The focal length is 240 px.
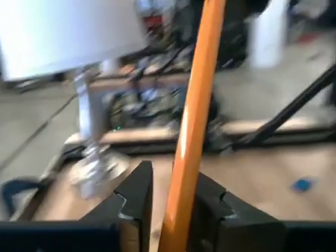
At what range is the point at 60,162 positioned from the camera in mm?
594

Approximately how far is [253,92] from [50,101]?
359.7 centimetres

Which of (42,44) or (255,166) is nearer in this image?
(42,44)

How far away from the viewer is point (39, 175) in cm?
215.1

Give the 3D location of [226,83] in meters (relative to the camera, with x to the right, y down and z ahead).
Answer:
(1.090, -0.803, 4.686)

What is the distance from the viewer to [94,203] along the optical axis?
46.9 cm

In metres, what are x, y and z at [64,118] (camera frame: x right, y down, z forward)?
(-1.549, -0.106, 3.495)

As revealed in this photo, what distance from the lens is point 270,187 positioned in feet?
1.636

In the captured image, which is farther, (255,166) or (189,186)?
(255,166)

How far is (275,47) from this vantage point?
17.266ft

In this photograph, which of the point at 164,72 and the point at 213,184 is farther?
the point at 164,72

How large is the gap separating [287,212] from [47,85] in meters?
6.116

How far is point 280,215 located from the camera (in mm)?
428

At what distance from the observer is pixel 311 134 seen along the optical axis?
66.4 cm

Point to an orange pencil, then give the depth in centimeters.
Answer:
(192, 122), 7.6 centimeters

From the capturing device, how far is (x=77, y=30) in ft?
1.078

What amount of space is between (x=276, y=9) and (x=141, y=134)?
534.6cm

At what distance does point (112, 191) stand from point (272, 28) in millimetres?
5565
